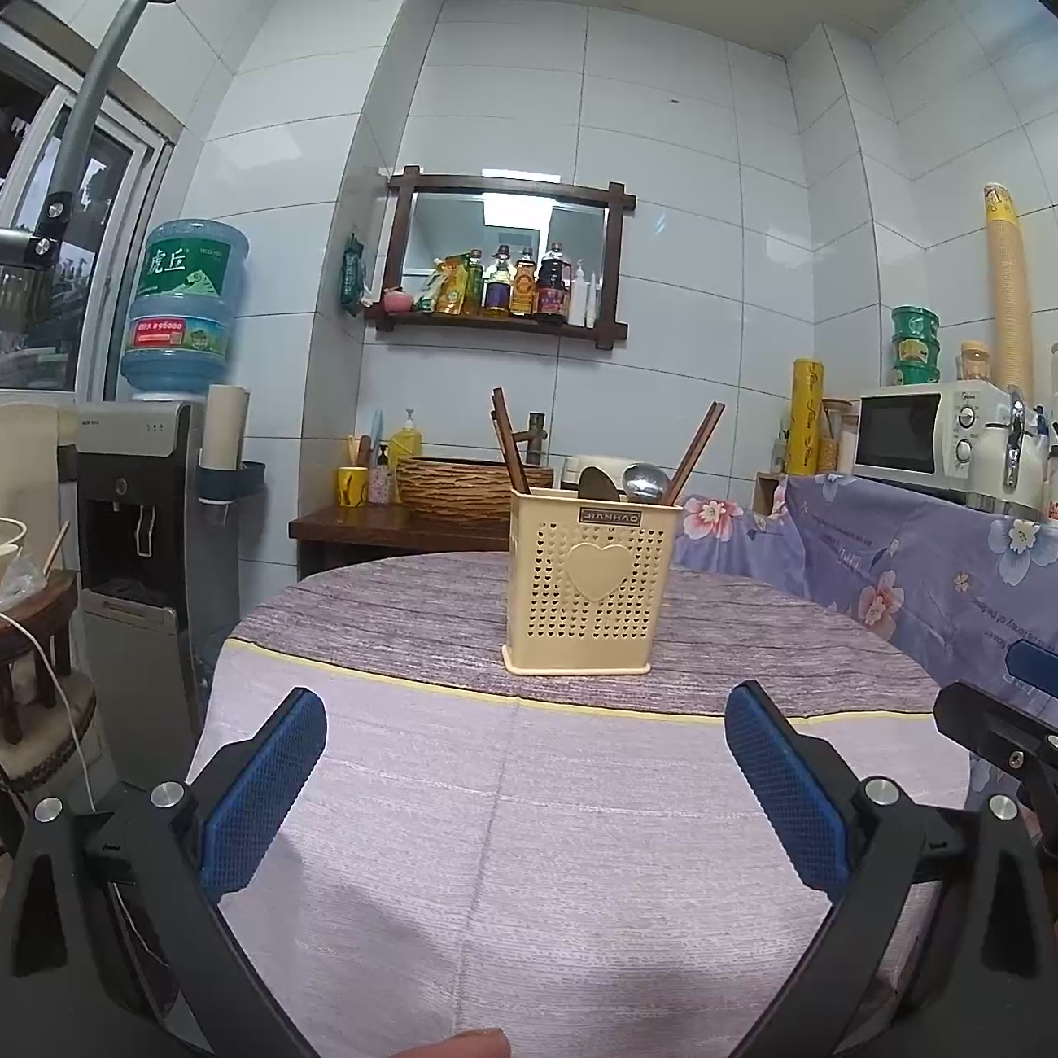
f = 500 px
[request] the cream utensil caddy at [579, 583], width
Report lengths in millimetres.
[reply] 135
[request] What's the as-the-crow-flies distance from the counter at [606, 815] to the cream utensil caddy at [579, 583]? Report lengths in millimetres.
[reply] 201
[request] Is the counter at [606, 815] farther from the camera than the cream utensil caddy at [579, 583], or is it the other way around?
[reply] cream utensil caddy
